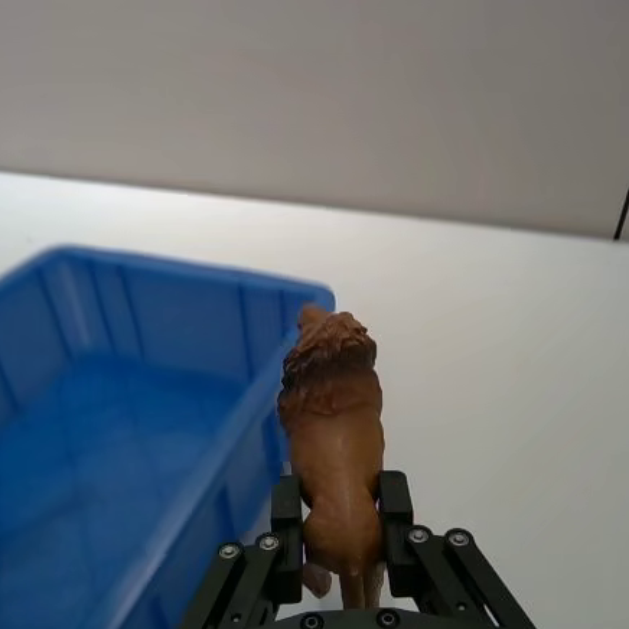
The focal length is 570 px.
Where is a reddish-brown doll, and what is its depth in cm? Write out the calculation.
Location: (332, 413)
Endpoints: (290, 460), (382, 454)
Apparent span = sqrt((382 - 290)^2 + (460 - 454)^2) = 92 px
Real span: about 2.8 cm
Depth = focal length * real span / apparent span = 570 * 2.8 / 92 = 17.3 cm
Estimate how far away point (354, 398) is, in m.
0.176
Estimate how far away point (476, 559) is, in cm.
13.8
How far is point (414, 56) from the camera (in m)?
0.454
